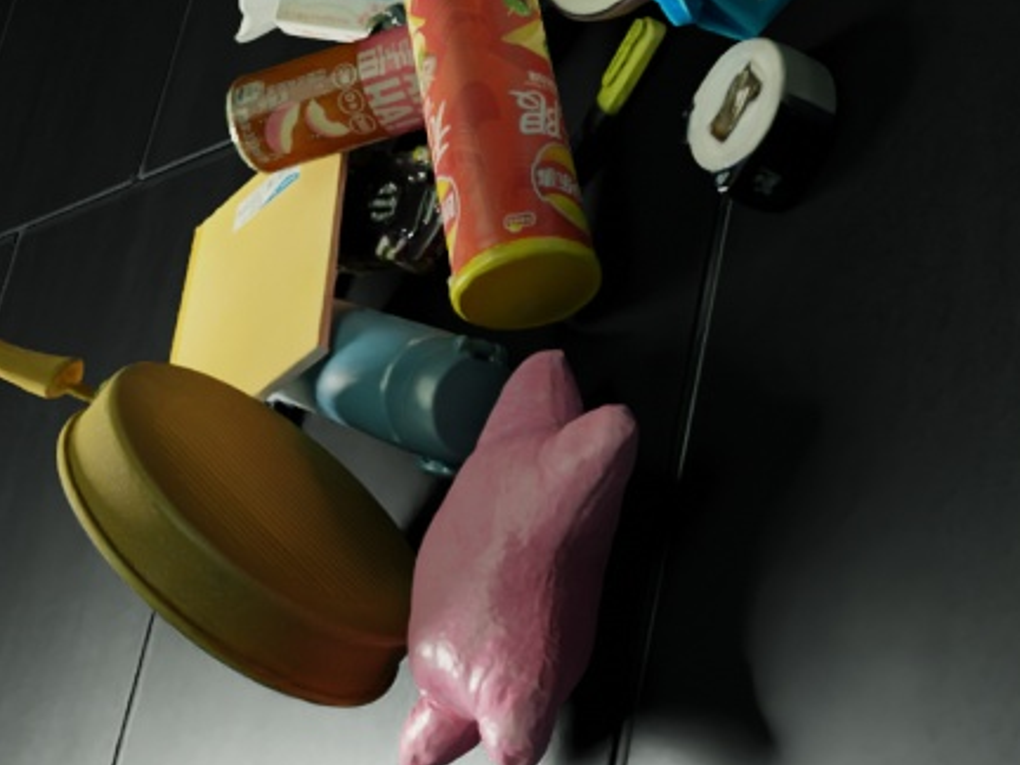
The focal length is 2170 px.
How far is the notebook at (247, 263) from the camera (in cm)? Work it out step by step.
Edge pixels: (307, 162), (261, 399)
Physical span across the view ~ 13.5 cm
Span in the image = sqrt((307 - 261)**2 + (399 - 162)**2) = 241 px
Depth = focal length * physical span / span in the image = 2170 * 13.5 / 241 = 121.6 cm
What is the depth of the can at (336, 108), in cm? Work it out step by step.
Edge pixels: (229, 132), (416, 74)
Physical span across the view ~ 10.8 cm
Span in the image = sqrt((416 - 229)**2 + (132 - 74)**2) = 196 px
Depth = focal length * physical span / span in the image = 2170 * 10.8 / 196 = 119.6 cm
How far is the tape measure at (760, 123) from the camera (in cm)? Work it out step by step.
Edge pixels: (796, 49), (722, 195)
Physical span across the view ~ 7.1 cm
Span in the image = sqrt((796 - 722)**2 + (195 - 49)**2) = 164 px
Depth = focal length * physical span / span in the image = 2170 * 7.1 / 164 = 93.9 cm
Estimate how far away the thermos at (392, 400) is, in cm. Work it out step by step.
Edge pixels: (299, 372), (472, 451)
Physical span across the view ~ 9.8 cm
Span in the image = sqrt((472 - 299)**2 + (451 - 372)**2) = 190 px
Depth = focal length * physical span / span in the image = 2170 * 9.8 / 190 = 111.9 cm
